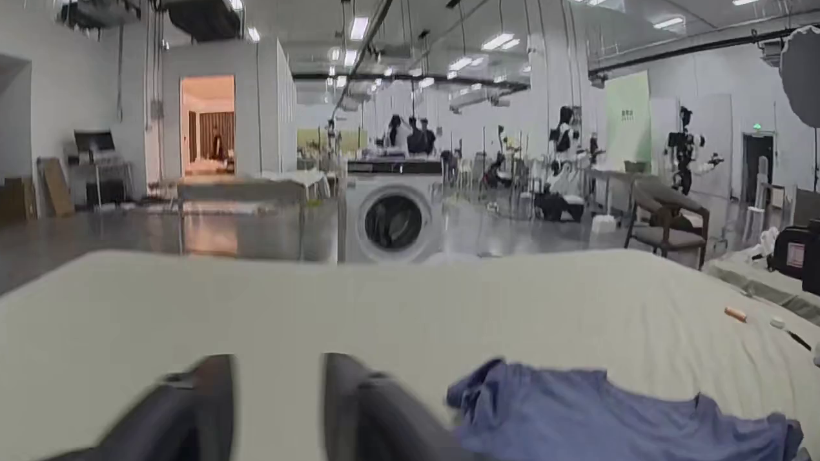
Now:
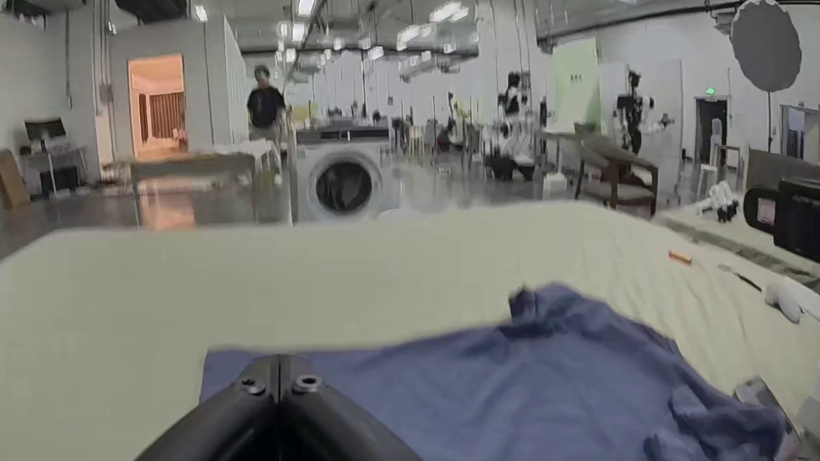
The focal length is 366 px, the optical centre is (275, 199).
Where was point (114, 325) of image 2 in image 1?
[146, 364]
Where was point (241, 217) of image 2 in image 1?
[285, 247]
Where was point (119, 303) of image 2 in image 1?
[154, 339]
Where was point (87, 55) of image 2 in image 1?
[140, 70]
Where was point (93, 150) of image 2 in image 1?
[141, 167]
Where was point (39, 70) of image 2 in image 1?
[91, 81]
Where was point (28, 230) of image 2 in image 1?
[70, 241]
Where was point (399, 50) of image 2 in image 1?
[450, 79]
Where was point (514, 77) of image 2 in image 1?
[566, 112]
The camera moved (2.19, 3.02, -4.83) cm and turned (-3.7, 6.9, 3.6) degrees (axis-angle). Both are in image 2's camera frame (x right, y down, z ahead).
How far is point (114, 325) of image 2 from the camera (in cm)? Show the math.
Same point in image 1: (146, 364)
Lens distortion: too large to triangulate
Depth ≈ 55.2 cm
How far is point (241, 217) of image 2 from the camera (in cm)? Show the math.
Same point in image 1: (285, 247)
Lens distortion: small
With the camera's turn undone = (285, 247) rotated by (3.7, -6.9, -3.6) degrees = (243, 224)
Disparity in y = 224 - 217 = 7 px, too small to triangulate
Depth ≈ 356.9 cm
